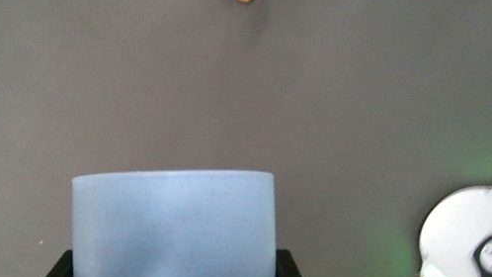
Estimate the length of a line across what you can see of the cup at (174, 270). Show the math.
True size ≈ 6.7 cm
Opposite edges: (74, 270), (275, 270)
Apparent size = 275 − 74 = 201 px
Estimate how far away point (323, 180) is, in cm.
54.3
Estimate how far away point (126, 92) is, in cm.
50.4
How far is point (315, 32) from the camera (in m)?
0.491
